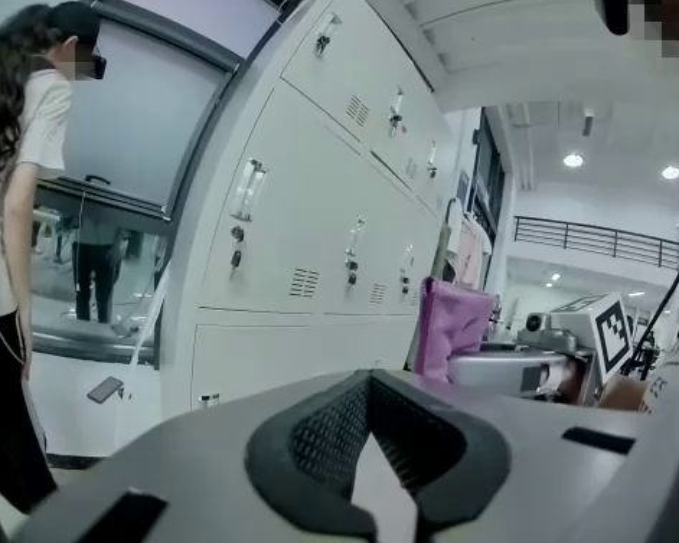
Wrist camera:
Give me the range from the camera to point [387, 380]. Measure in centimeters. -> Approx. 9.4 centimeters.
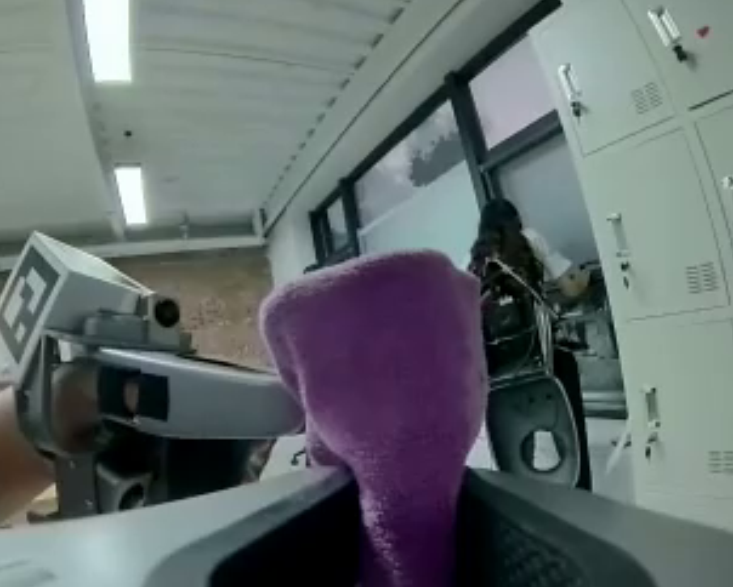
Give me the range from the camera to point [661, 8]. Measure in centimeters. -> Approx. 57.9 centimeters.
